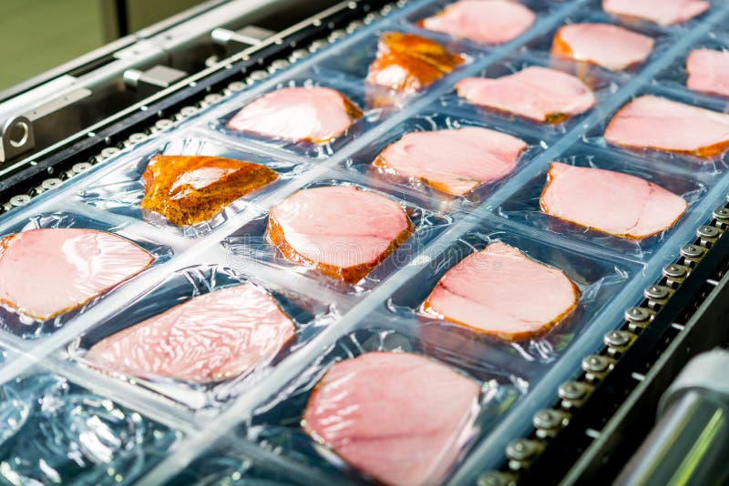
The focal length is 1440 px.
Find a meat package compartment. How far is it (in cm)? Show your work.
Location: (184, 292)
Endpoints: (69, 356), (337, 305)
Size in pixels = sqrt((337 - 69)**2 + (356 - 305)**2) = 273 px
Actual size ~ 17.3 cm
Distance = focal length * actual size / size in pixels = 1440 * 17.3 / 273 = 91.3 cm
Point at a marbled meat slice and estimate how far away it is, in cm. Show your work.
Location: (200, 338)
Endpoints: (87, 359), (289, 319)
Size in pixels = sqrt((289 - 87)**2 + (359 - 319)**2) = 206 px
Actual size ~ 12.8 cm
Distance = focal length * actual size / size in pixels = 1440 * 12.8 / 206 = 89.5 cm
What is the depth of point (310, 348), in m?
0.889
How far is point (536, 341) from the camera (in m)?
0.904
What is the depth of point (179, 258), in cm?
97.2
